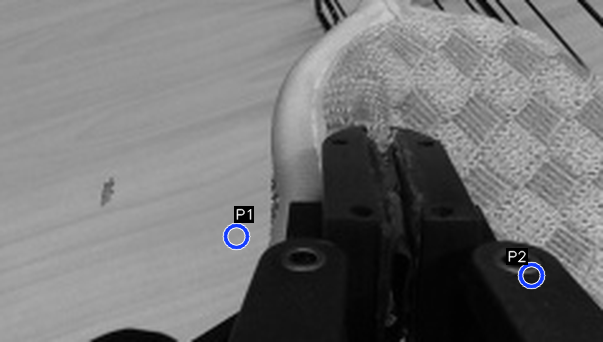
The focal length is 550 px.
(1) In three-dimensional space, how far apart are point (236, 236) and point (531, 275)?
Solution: Close to 21.2 centimetres.
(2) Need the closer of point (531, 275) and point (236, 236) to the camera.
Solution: It's point (531, 275).
